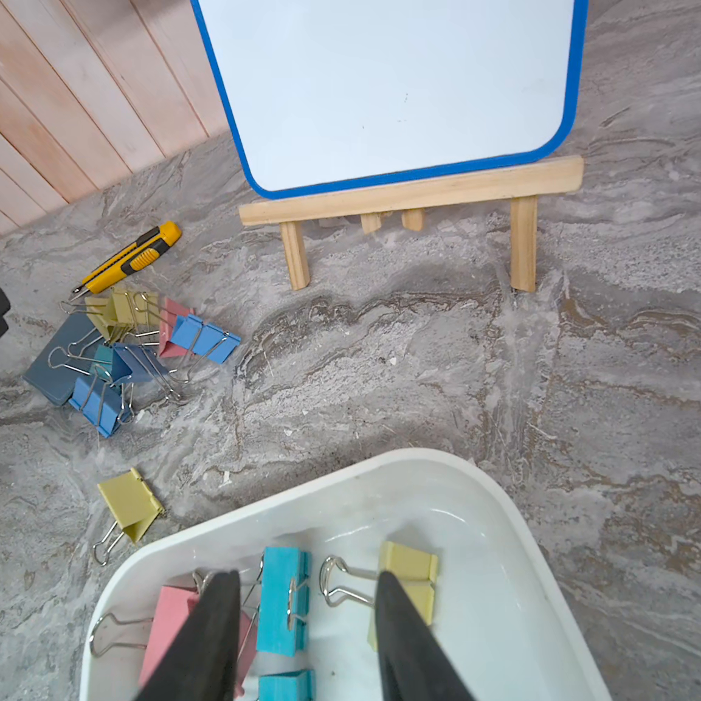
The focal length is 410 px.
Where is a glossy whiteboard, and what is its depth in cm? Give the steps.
Pixel: (376, 92)
Edge pixels: (222, 98), (576, 98)
Apparent span = 576 − 222 = 354 px
Real span ≈ 21.9 cm
Distance = focal length × real span / apparent span = 410 × 21.9 / 354 = 25.4 cm
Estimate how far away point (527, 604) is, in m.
0.208
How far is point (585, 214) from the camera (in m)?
0.303
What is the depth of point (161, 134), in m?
0.607
